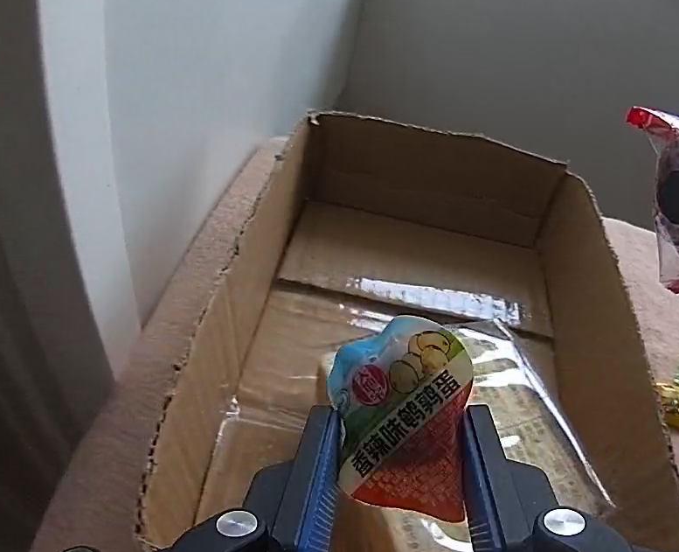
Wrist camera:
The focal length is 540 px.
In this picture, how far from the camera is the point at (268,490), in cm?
8.9 centimetres

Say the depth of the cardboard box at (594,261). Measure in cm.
25.2 centimetres

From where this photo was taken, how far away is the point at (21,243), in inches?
6.9 inches

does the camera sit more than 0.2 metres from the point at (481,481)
Nope

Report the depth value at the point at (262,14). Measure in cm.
32.7 centimetres

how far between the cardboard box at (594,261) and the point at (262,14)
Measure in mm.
258 millimetres

